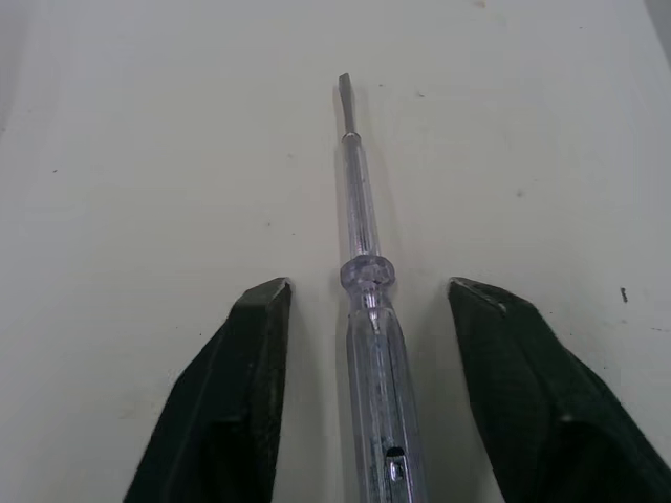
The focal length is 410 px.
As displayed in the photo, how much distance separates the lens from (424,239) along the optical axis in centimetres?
10.7

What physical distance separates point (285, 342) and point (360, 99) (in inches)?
3.00

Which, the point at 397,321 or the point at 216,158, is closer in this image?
the point at 397,321

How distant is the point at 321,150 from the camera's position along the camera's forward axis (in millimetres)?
118

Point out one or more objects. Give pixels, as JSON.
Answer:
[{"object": "clear screwdriver", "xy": [356, 210]}]

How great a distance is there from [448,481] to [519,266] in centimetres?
5.3

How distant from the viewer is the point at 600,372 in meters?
0.093

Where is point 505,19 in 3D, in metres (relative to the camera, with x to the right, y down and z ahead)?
(0.058, -0.079, 0.138)

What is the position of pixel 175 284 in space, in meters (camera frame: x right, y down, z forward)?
(-0.040, 0.008, 0.103)

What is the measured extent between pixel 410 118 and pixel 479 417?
3.26 inches

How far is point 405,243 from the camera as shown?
107mm

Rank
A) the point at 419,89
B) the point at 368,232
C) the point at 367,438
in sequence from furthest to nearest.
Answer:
1. the point at 419,89
2. the point at 368,232
3. the point at 367,438

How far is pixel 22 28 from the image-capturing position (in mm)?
139

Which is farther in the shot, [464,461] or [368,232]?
[368,232]

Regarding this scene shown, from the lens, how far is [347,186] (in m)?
0.113

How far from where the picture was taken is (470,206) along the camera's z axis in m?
0.111

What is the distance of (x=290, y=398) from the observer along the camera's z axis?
0.092 meters

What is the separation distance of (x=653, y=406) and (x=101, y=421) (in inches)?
4.87
